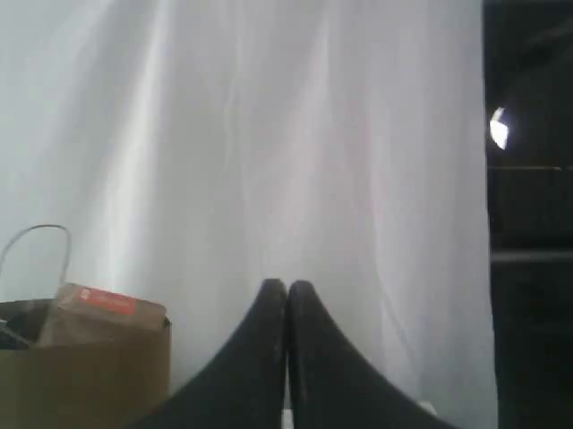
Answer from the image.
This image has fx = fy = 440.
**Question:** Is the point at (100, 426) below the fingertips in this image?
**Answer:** yes

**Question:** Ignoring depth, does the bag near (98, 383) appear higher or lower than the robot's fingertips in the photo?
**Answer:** lower

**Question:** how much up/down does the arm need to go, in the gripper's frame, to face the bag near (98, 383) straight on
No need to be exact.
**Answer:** 22 cm down

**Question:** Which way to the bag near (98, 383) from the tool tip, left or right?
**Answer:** left

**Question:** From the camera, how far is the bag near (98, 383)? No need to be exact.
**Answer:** approx. 39 cm

